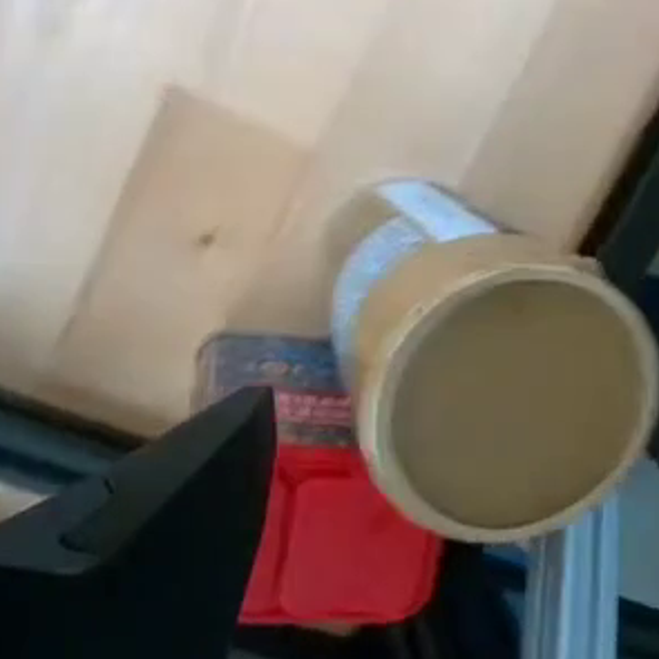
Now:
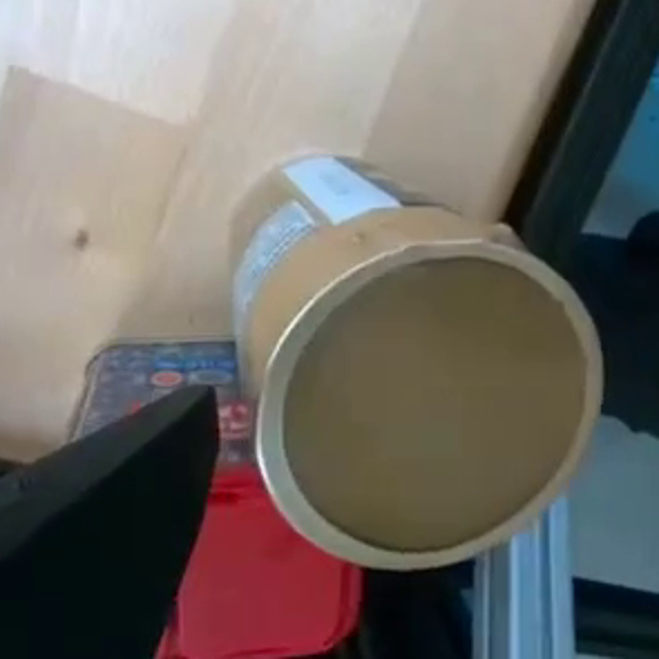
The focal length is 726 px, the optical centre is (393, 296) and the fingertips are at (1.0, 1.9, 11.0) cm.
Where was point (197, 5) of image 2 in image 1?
[333, 42]
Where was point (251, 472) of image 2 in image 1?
[353, 454]
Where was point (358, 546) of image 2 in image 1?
[443, 520]
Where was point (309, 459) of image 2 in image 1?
[410, 444]
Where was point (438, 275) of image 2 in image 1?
[529, 295]
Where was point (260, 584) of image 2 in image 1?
[354, 553]
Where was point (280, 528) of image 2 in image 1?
[376, 504]
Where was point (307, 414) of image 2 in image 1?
[410, 407]
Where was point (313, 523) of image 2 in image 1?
[409, 498]
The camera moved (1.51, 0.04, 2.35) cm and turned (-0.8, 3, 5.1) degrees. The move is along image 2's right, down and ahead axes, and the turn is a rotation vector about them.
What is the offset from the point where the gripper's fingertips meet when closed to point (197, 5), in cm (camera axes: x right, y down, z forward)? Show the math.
Same point in image 1: (333, 42)
Lens distortion: small
With the camera's turn undone = (333, 42) rotated by (0.8, -3, -5.1) degrees = (271, 37)
Shift in x = 271 − 197 = 74 px
Pixels from centre = 271 − 393 = -122 px
Depth = (focal length × move right − pixels from centre × move ahead) ÷ shift = (726 × 1.51 − (-122) × 2.35) ÷ 74 = (1096.26 − (-286.7)) ÷ 74 = 1382.96 ÷ 74 = 18.7 cm
Right of the camera = (x − centre x) × depth ÷ focal length = (197 − 393) × 18.7 ÷ 726 = -5.0 cm
Down from the camera = (y − centre y) × depth ÷ focal length = (5 − 296) × 18.7 ÷ 726 = -7.5 cm
Offset = (right, down, depth) − fingertips = (-5.0, -7.5, 18.7) − (1.0, 1.9, 11.0) = (-6.0, -9.4, 7.7) cm
Would closing now pinch that exact spot? no
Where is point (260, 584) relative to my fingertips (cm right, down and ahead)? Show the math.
Same point in image 1: (354, 553)
Lens distortion: small
With the camera's turn undone = (354, 553) rotated by (0.8, -3, -5.1) degrees = (339, 547)
Shift in x = 339 − 260 = 79 px
Pixels from centre = 339 − 393 = -54 px
Depth = (focal length × move right − pixels from centre × move ahead) ÷ shift = (726 × 1.51 − (-54) × 2.35) ÷ 79 = (1096.26 − (-126.9)) ÷ 79 = 1223.16 ÷ 79 = 15.5 cm
Right of the camera = (x − centre x) × depth ÷ focal length = (260 − 393) × 15.5 ÷ 726 = -2.8 cm
Down from the camera = (y − centre y) × depth ÷ focal length = (584 − 296) × 15.5 ÷ 726 = 6.1 cm
Offset = (right, down, depth) − fingertips = (-2.8, 6.1, 15.5) − (1.0, 1.9, 11.0) = (-3.8, 4.2, 4.5) cm
Would closing now pinch that exact spot? no
